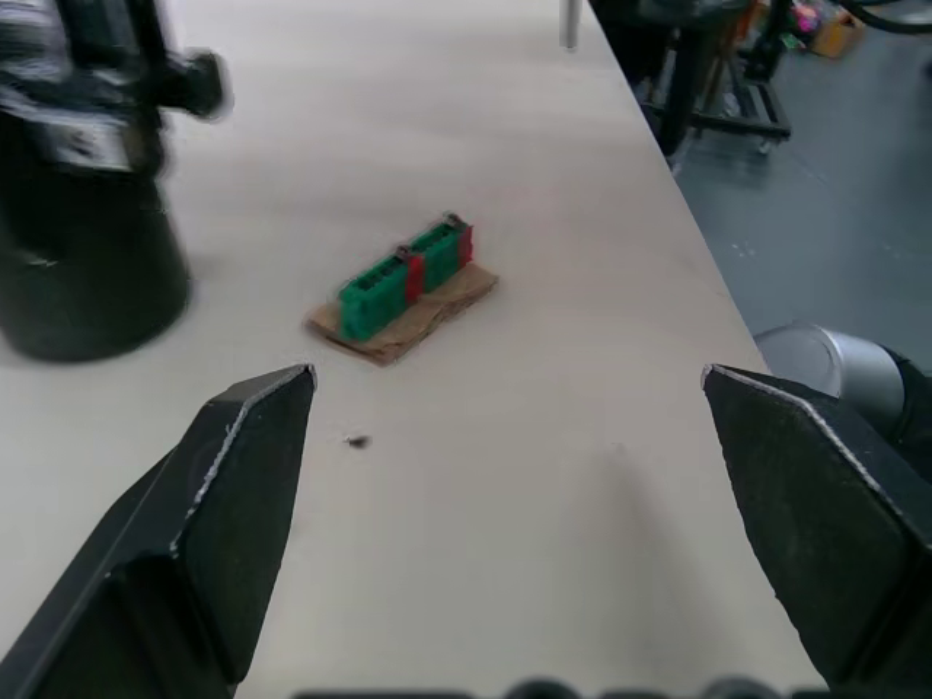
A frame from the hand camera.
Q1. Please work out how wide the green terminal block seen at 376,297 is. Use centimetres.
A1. around 1.3 cm

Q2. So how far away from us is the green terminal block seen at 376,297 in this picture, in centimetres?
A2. around 14.8 cm

